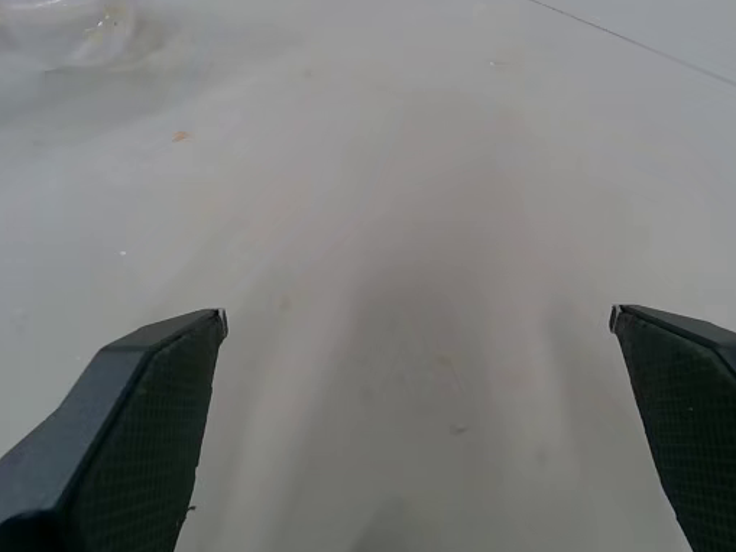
(1) What's the camera's distance to point [532, 425]?
A: 4 cm B: 6 cm C: 13 cm D: 9 cm
Solution: C: 13 cm
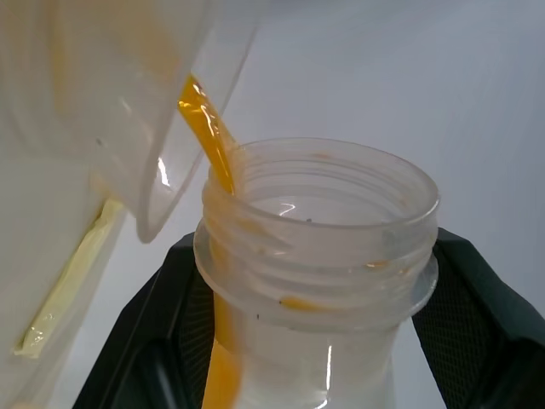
(2) What's the camera's distance to point [502, 287]?
A: 7 cm B: 10 cm
Solution: A: 7 cm
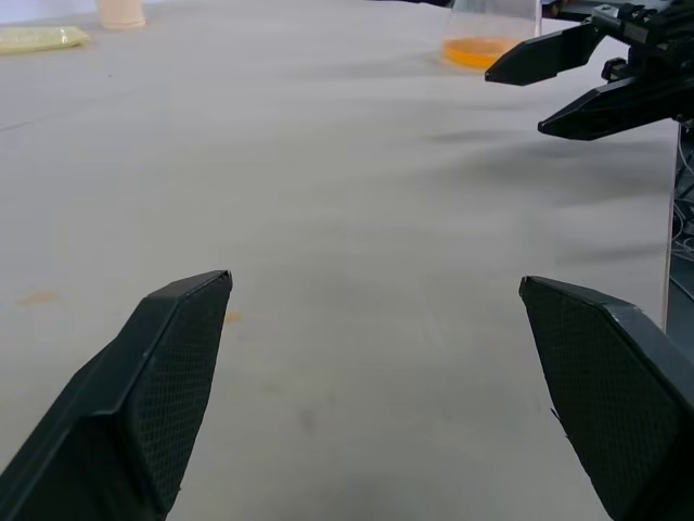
(3) What's the camera's distance to point [158, 291]?
A: 4 cm B: 8 cm
Solution: B: 8 cm
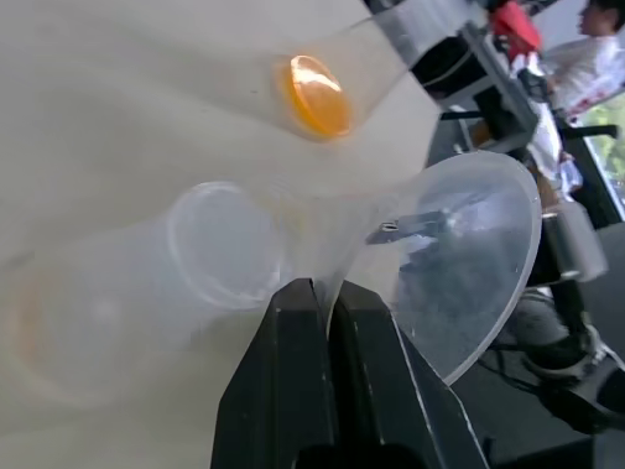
(4) What's the camera's distance to point [584, 332]?
A: 77 cm B: 42 cm C: 22 cm
Solution: B: 42 cm
